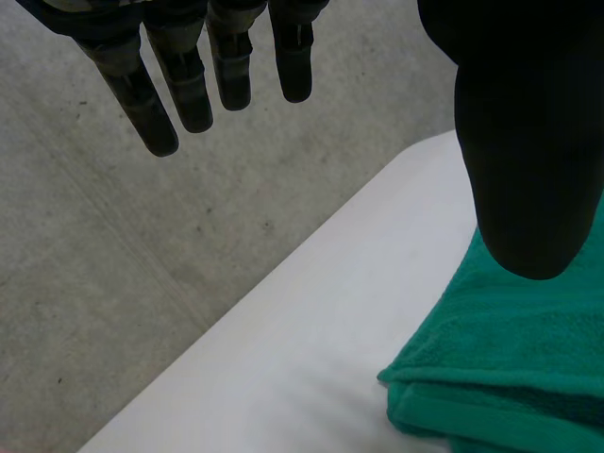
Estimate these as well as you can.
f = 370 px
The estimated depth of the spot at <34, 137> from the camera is 21.8 inches.
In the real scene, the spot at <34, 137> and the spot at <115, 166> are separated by 4.6 inches, point to point.
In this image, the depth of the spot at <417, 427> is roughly 9.9 inches.
